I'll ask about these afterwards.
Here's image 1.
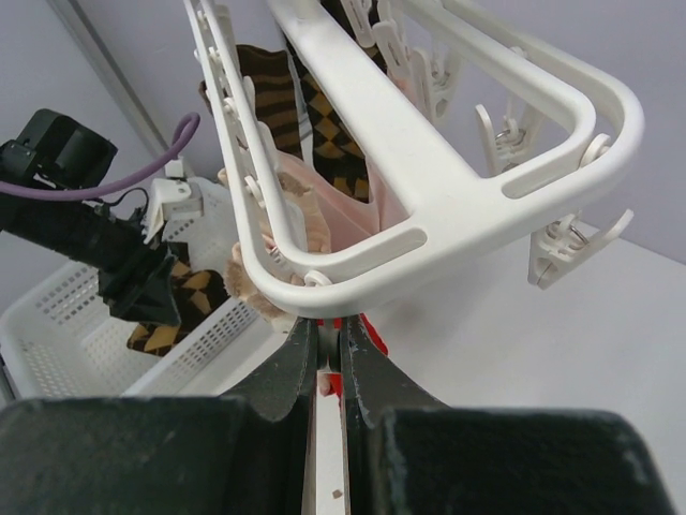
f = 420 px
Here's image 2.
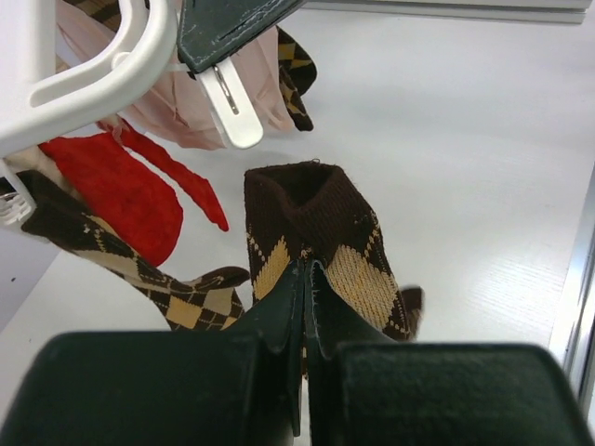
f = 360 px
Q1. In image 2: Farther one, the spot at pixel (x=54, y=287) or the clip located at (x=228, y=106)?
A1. The spot at pixel (x=54, y=287)

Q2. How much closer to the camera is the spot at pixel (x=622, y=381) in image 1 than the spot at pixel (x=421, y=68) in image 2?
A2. 11.4 cm

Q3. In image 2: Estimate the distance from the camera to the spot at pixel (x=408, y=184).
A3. 49.5 cm

